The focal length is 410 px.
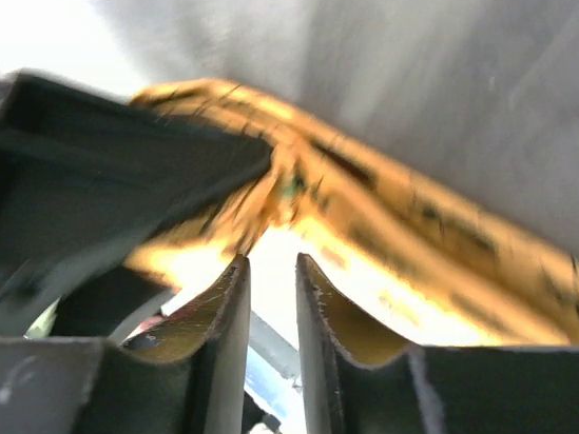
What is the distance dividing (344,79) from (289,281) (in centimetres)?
15.4

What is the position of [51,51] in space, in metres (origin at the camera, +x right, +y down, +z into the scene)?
(-0.150, -0.104, 0.252)

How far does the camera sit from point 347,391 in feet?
0.214

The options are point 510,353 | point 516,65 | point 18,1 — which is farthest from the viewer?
point 18,1

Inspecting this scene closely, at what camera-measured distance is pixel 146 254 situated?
0.129 meters

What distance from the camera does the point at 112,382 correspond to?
4.1 centimetres

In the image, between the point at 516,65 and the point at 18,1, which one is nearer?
the point at 516,65

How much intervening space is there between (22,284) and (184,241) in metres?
0.045

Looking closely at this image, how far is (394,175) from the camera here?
116 mm

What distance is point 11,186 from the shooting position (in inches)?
4.76

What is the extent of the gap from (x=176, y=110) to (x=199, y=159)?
0.076 ft

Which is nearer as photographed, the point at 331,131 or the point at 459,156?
the point at 459,156

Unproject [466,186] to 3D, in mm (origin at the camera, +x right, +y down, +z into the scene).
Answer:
(44, -8, 103)

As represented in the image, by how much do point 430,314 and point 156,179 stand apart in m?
0.093

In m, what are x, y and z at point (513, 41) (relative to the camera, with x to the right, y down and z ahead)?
(0.040, -0.031, 0.073)

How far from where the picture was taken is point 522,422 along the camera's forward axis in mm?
31

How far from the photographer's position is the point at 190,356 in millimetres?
65

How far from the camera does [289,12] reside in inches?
4.06

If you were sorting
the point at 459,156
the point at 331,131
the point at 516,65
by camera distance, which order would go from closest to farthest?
the point at 516,65 → the point at 459,156 → the point at 331,131

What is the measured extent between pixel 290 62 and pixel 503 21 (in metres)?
0.058

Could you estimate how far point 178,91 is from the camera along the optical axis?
0.148 metres

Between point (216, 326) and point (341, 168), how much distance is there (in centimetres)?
6.4

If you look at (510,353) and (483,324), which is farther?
(483,324)
